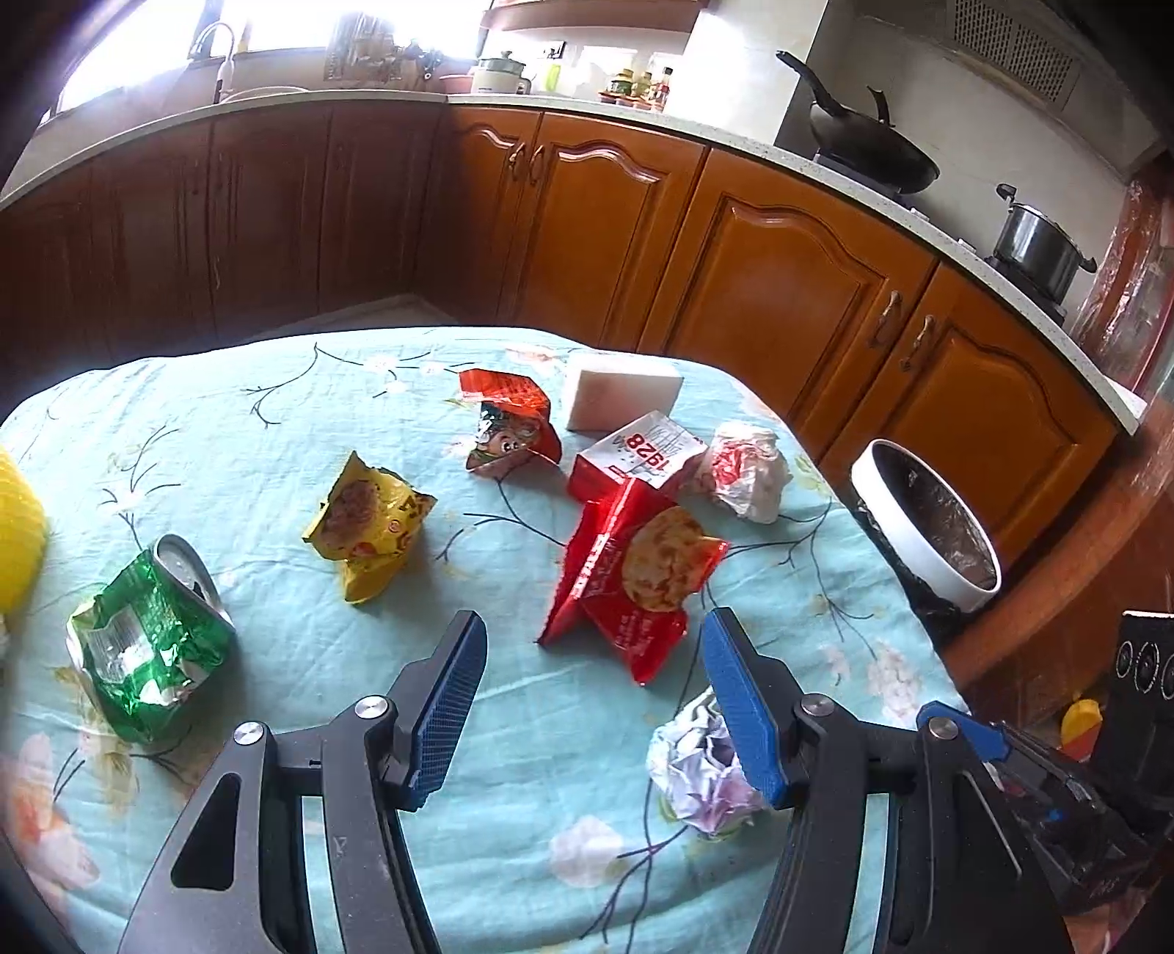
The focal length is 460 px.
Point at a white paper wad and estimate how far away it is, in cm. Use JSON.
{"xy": [745, 470], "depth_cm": 27.6}
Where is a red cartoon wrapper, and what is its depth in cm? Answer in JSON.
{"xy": [511, 426], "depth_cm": 26.3}
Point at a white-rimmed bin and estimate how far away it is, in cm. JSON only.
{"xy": [910, 536], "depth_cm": 28.8}
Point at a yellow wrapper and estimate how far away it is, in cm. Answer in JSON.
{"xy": [367, 529], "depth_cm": 19.2}
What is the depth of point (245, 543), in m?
0.183
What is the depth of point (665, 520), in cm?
20.5
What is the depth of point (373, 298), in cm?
119.4
